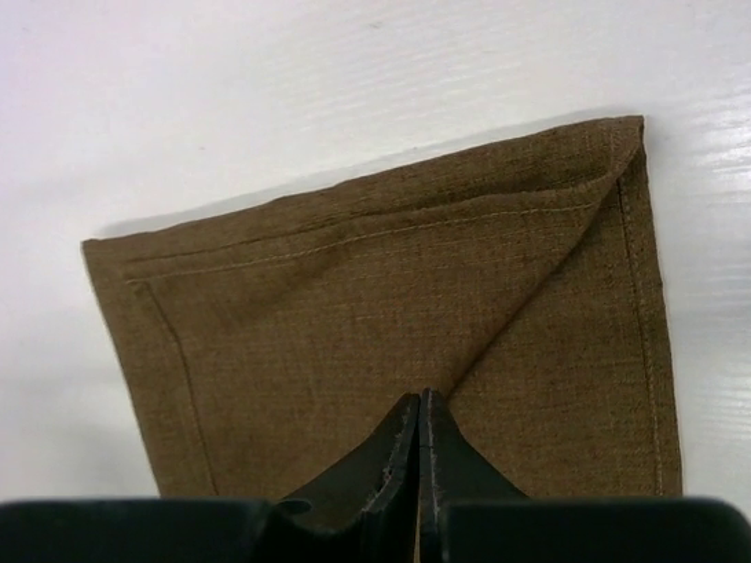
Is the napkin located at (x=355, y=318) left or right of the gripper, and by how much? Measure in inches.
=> left by 1.1 in
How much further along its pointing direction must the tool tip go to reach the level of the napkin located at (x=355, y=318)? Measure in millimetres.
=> around 64 mm
